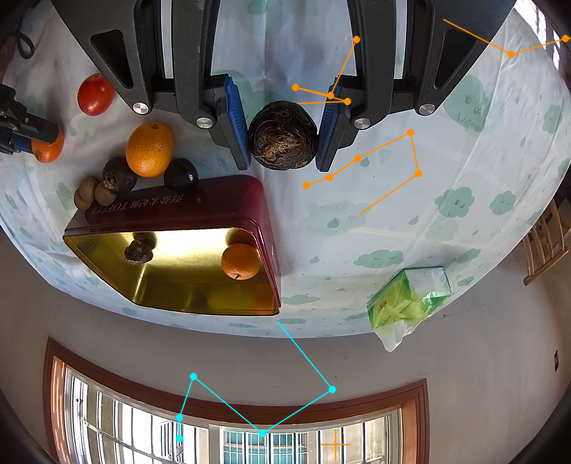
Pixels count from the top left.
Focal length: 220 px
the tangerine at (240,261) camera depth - 214mm
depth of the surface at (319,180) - 171mm
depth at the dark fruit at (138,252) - 214mm
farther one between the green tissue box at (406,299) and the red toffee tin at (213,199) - the green tissue box
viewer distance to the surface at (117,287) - 240mm
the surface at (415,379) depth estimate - 547mm
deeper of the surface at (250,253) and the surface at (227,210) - the surface at (250,253)
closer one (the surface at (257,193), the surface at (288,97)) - the surface at (288,97)
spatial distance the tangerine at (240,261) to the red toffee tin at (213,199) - 84mm
